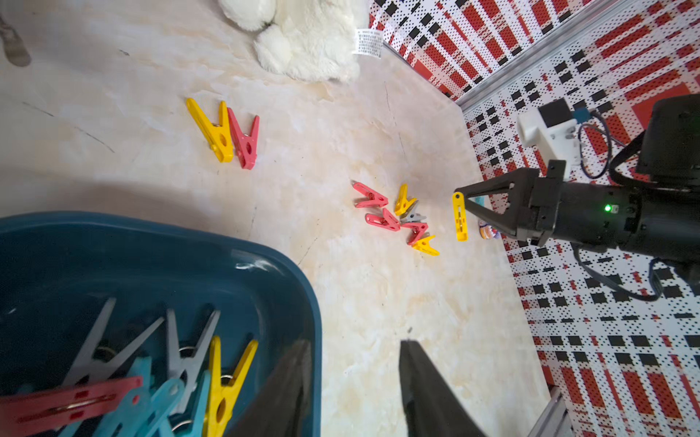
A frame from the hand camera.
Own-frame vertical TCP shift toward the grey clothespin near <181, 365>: down
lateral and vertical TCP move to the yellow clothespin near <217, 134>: left: 11.5 centimetres; up: 5.2 centimetres
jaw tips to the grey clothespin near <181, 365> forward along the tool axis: 3.1 centimetres
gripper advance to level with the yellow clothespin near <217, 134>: 15.3 centimetres
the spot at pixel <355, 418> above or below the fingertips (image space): below
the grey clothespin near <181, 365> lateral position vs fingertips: left: 10.4 centimetres
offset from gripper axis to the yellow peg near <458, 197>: right: 12.9 centimetres; down: 3.0 centimetres
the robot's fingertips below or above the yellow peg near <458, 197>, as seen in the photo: below
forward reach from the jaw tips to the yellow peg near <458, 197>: 21.8 centimetres
